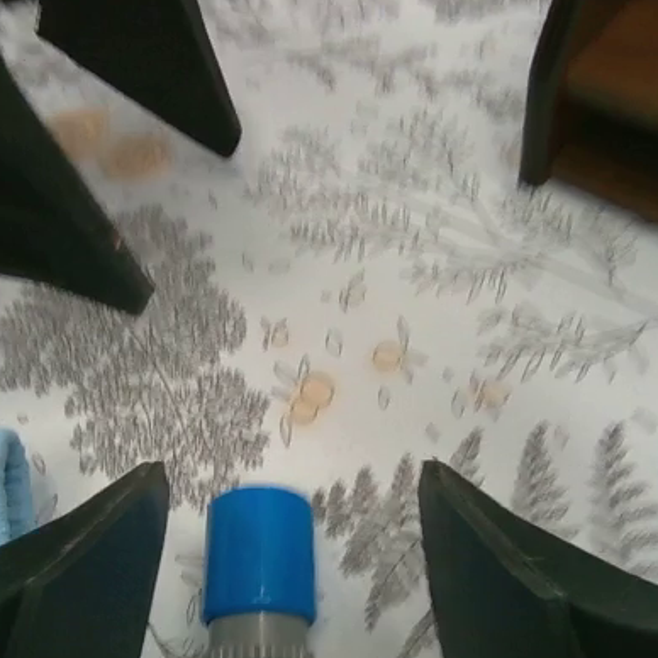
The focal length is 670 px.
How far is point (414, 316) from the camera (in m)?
0.211
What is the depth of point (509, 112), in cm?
24.9
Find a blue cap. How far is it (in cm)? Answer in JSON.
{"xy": [260, 562], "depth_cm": 14.7}
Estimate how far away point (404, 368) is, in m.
0.202
